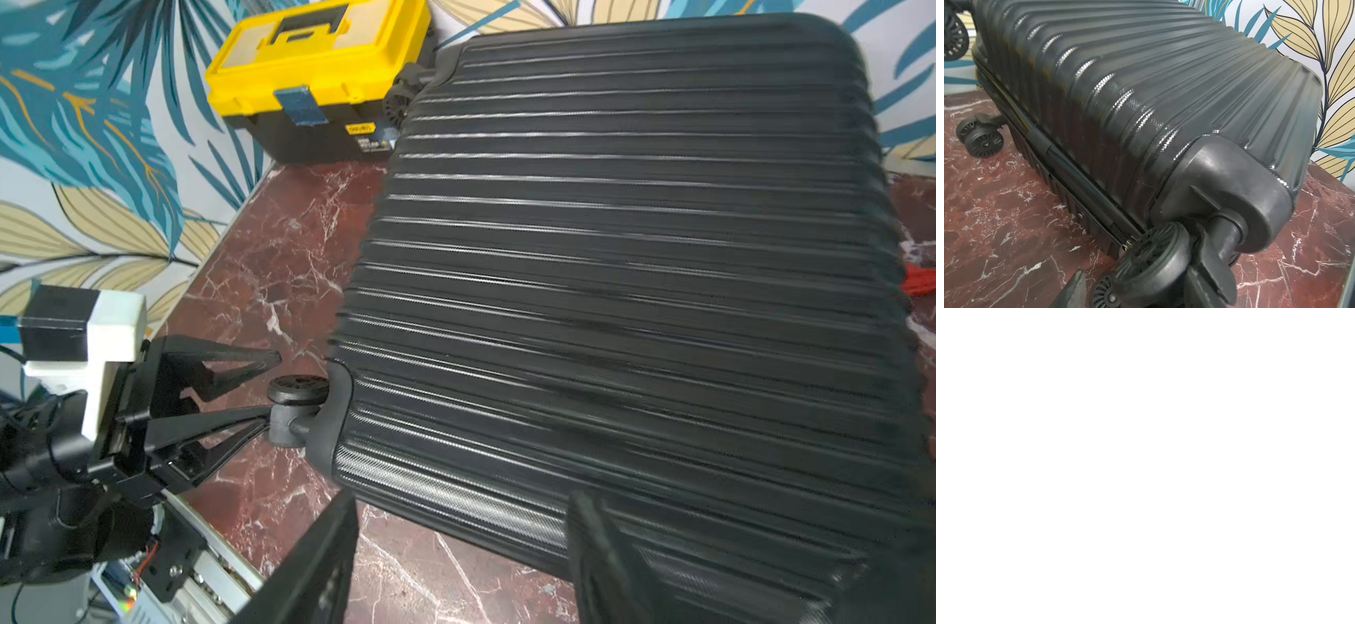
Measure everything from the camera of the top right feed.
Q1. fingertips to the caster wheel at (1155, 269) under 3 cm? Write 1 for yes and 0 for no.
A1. 1

